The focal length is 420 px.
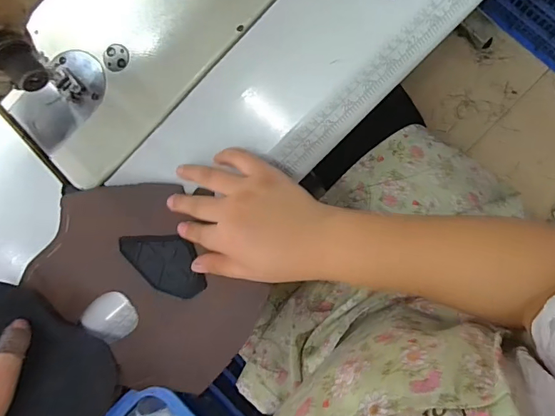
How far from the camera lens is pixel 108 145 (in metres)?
0.403

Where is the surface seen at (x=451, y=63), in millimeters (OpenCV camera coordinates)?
(425, -351, 971)

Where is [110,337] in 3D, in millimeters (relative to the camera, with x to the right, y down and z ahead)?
(-158, 122, 431)

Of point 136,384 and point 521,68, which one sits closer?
point 136,384

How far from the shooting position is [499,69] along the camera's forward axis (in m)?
0.931

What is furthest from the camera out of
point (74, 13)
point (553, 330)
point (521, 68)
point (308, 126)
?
point (521, 68)

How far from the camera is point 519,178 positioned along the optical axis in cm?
93.0

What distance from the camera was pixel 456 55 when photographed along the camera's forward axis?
95.7cm

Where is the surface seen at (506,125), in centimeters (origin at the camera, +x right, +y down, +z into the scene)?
(53.7, -19.3, 93.0)

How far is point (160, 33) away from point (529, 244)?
35.5cm

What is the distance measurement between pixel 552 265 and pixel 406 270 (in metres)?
0.100

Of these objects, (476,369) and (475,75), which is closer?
(476,369)

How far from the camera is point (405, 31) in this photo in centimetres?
34.5

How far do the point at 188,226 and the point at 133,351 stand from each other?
132mm

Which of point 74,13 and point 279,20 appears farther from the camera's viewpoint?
point 74,13

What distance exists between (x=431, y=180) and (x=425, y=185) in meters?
0.010

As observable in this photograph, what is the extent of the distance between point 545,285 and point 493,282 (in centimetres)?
3.3

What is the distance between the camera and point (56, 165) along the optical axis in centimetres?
42.2

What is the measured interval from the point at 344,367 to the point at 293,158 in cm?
18.1

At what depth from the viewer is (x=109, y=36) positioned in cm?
40.1

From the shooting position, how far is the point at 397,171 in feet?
1.610

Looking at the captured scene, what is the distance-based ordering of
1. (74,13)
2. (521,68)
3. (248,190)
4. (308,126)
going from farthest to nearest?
(521,68), (74,13), (308,126), (248,190)

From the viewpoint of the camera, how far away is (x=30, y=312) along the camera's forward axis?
412 mm
